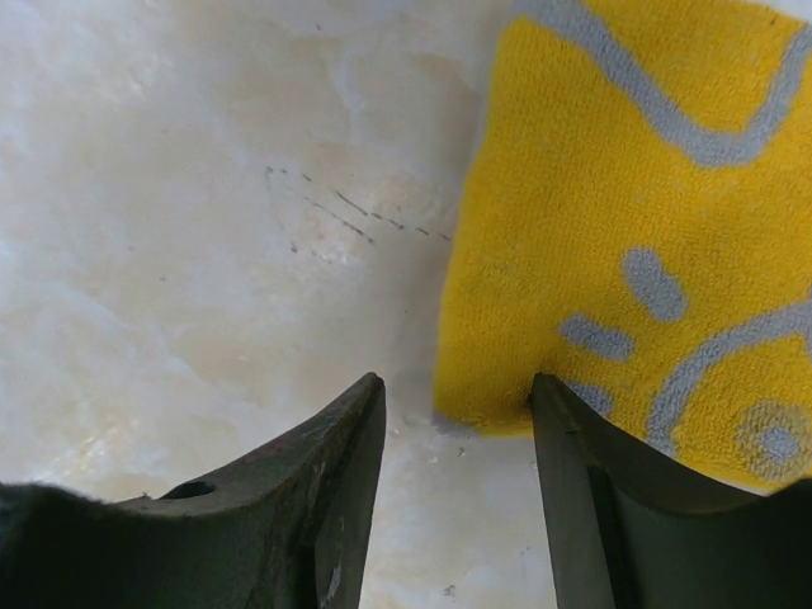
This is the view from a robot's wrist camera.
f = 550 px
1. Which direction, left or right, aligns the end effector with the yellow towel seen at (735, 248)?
right
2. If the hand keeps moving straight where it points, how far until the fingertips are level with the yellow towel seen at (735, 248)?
1.8 cm
